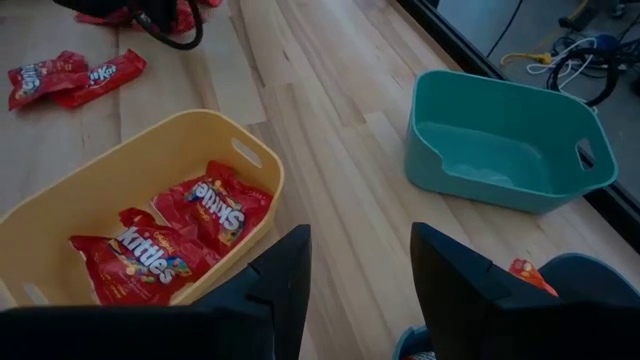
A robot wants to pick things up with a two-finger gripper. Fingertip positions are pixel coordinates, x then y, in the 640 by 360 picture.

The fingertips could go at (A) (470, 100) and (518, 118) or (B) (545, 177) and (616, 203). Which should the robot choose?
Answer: B

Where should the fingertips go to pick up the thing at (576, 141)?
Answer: [[540, 182], [560, 223]]

